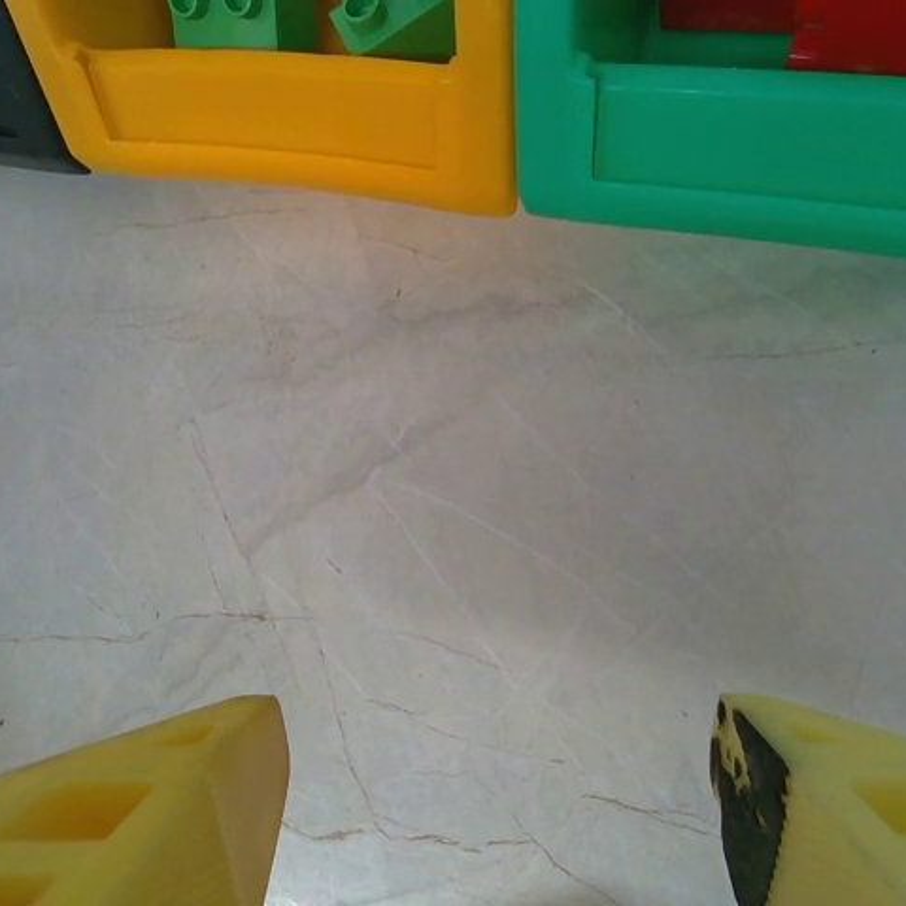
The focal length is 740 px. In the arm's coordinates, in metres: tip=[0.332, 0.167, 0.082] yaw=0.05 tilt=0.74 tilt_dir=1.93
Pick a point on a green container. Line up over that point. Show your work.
Green container: at (652, 127)
Going straight down, the gripper lands at: (584, 693)
Gap right in the image ≈ 0.023 m
Gap up in the image ≈ 0.101 m
Image right, in the arm's axes = (cos(yaw), sin(yaw)) = (cos(0.05), sin(0.05)) = (0.999, 0.050)
Image up, in the arm's axes = (-sin(yaw), cos(yaw)) = (-0.050, 0.999)
Move = gap right × image right + gap up × image up = 0.023 × (0.999, 0.050) + 0.101 × (-0.050, 0.999) = (0.018, 0.102) m
New position = tip + move = (0.332, 0.167) + (0.018, 0.102) = (0.350, 0.269) m
Length of the move = √(0.018² + 0.102²) = 0.104 m
Lined up before moving (within 0.02 m)? 0.104 ≥ 0.02, so no
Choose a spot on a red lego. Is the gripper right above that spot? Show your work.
Red lego: at (844, 36)
Going straight down, the gripper lands at: (584, 693)
Gap right in the image ≈ 0.059 m
Gap up in the image ≈ 0.123 m
Image right, in the arm's axes = (cos(yaw), sin(yaw)) = (cos(0.05), sin(0.05)) = (0.999, 0.050)
Image up, in the arm's axes = (-sin(yaw), cos(yaw)) = (-0.050, 0.999)
Move = gap right × image right + gap up × image up = 0.059 × (0.999, 0.050) + 0.123 × (-0.050, 0.999) = (0.053, 0.126) m
New position = tip + move = (0.332, 0.167) + (0.053, 0.126) = (0.385, 0.293) m
Length of the move = √(0.053² + 0.126²) = 0.137 m
Lined up (within 0.02 m)? 0.137 ≥ 0.02, so no
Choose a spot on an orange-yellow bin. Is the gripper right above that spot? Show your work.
Orange-yellow bin: at (416, 133)
Going straight down, the gripper lands at: (584, 693)
Gap right in the image ≈ -0.024 m
Gap up in the image ≈ 0.112 m
Image right, in the arm's axes = (cos(yaw), sin(yaw)) = (cos(0.05), sin(0.05)) = (0.999, 0.050)
Image up, in the arm's axes = (-sin(yaw), cos(yaw)) = (-0.050, 0.999)
Move = gap right × image right + gap up × image up = -0.024 × (0.999, 0.050) + 0.112 × (-0.050, 0.999) = (-0.030, 0.111) m
New position = tip + move = (0.332, 0.167) + (-0.030, 0.111) = (0.302, 0.278) m
Length of the move = √((-0.030)² + 0.111²) = 0.115 m
Lined up (within 0.02 m)? 0.115 ≥ 0.02, so no
